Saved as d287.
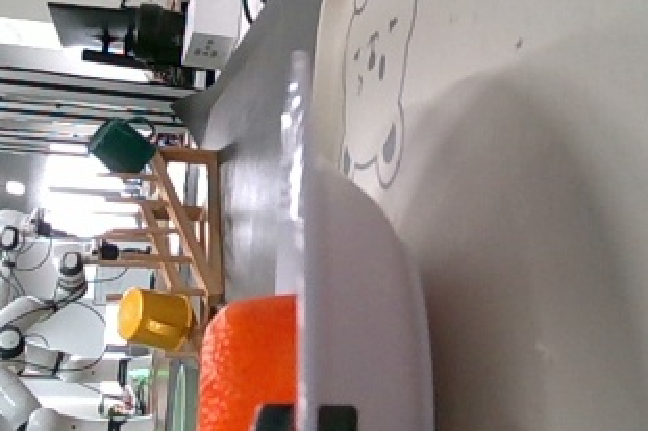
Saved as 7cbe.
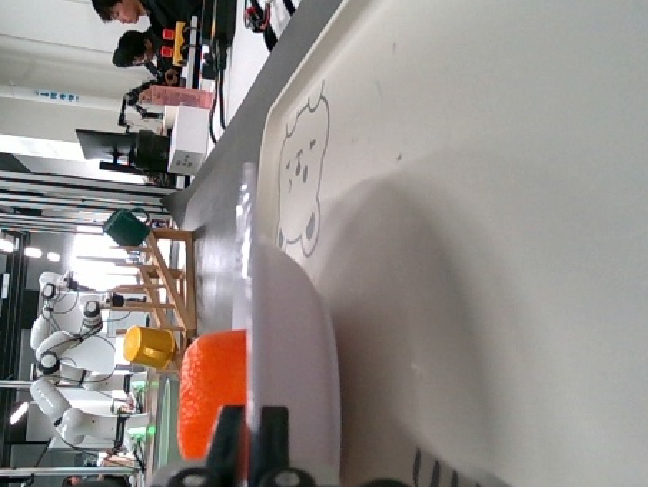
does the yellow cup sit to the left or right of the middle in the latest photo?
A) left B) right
A) left

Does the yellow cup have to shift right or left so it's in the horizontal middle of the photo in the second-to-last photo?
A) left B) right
B) right

